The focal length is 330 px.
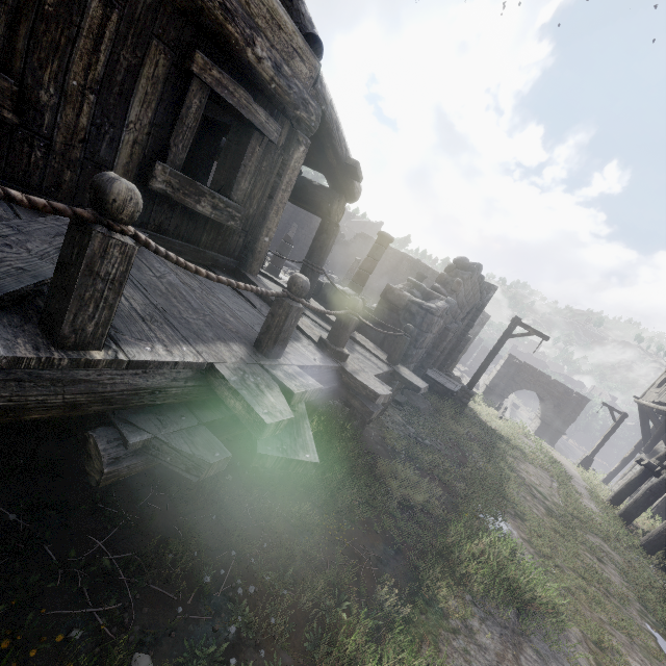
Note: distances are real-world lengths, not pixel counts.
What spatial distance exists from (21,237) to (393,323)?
22.3ft

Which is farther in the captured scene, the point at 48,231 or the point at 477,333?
the point at 477,333

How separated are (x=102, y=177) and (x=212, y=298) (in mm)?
2127

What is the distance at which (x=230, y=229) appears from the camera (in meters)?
4.70

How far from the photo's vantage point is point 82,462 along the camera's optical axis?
10.9 feet

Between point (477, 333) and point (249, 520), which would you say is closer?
point (249, 520)

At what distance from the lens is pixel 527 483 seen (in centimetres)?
1009

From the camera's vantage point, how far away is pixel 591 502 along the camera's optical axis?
1242 cm

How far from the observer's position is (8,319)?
1454mm

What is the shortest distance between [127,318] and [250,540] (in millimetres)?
2746

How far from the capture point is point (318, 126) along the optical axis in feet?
16.8

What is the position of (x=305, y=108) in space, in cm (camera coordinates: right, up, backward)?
(-37, 302, -448)

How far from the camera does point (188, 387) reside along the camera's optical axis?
6.93 ft

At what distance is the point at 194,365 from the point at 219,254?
3035mm

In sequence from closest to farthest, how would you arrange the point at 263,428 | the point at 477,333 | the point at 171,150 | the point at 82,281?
the point at 82,281
the point at 263,428
the point at 171,150
the point at 477,333

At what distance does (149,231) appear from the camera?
12.3 ft

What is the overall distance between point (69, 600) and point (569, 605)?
22.1ft

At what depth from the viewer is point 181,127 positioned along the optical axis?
3.47 m

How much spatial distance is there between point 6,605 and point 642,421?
29293 mm

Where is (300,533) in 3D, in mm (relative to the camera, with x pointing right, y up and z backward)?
(-396, -2418, -4020)

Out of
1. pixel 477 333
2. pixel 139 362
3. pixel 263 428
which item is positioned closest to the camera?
pixel 139 362

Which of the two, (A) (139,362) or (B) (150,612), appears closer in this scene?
(A) (139,362)

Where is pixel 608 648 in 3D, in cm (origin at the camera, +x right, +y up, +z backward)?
(405, -465, -490)
